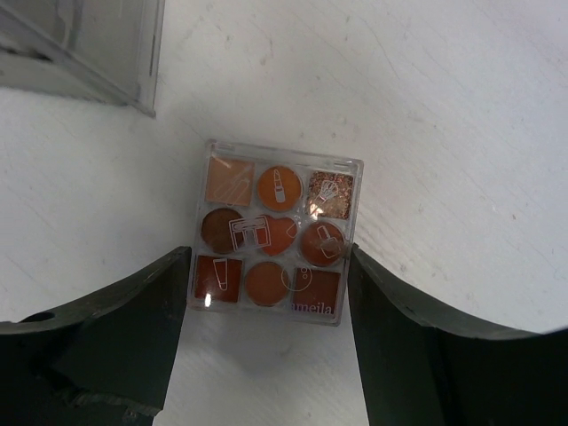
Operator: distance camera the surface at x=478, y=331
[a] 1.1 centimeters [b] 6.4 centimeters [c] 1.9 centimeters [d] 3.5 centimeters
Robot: b
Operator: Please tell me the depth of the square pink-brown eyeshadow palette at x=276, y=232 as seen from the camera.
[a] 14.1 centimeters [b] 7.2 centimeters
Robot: a
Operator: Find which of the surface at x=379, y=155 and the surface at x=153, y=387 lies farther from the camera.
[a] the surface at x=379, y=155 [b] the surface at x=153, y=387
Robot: a
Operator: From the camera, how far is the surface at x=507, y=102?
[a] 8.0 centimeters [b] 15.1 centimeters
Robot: b
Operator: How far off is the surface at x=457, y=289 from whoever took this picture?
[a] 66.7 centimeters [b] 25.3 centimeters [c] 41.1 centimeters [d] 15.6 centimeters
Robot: d
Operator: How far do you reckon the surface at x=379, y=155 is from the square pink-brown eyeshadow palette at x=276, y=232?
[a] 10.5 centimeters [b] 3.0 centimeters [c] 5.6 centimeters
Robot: c
